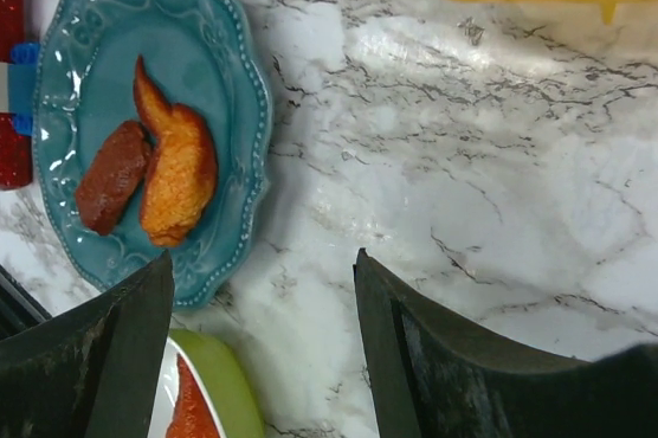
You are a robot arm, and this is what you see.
Operator: For someone facing the lens head-on, which arm, left or right, could reach the teal plate seen at (149, 0) without crossing their body?
Robot: right
Operator: Suppose the lens faces north horizontally: is the teal plate seen at (149, 0) more to the west or east of the image centre?
Robot: west
